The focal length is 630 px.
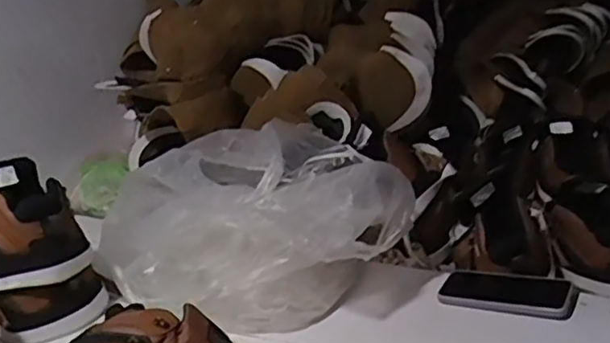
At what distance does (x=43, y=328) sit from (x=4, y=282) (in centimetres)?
8.7

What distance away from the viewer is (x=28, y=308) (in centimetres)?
83.3

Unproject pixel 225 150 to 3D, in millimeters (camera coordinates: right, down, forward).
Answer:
(-119, -31, 947)

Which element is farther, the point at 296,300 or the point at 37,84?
the point at 37,84

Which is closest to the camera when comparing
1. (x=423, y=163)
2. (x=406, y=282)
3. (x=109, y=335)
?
(x=109, y=335)

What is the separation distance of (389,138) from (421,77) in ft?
1.305

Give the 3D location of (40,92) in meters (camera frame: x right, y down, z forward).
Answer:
(-0.610, -0.182, 1.457)

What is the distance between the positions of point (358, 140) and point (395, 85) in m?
0.344

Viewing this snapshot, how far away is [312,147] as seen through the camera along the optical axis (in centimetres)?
94.0

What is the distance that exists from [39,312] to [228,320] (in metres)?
0.254

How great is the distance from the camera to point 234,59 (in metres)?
1.403

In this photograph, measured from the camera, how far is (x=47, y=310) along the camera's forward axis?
2.722ft

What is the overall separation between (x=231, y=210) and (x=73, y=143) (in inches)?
35.66

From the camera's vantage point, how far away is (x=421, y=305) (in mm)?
807

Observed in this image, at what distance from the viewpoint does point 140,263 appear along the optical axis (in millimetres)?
847

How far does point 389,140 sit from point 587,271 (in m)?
0.351

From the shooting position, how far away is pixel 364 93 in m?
1.385

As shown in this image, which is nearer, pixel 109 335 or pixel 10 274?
pixel 109 335

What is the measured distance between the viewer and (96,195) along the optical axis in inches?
53.34

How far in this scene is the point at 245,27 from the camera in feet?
4.619

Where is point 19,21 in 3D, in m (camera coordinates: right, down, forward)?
(-0.642, -0.339, 1.421)

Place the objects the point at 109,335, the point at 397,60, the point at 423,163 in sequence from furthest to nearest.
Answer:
the point at 397,60
the point at 423,163
the point at 109,335

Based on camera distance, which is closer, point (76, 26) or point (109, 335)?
point (109, 335)
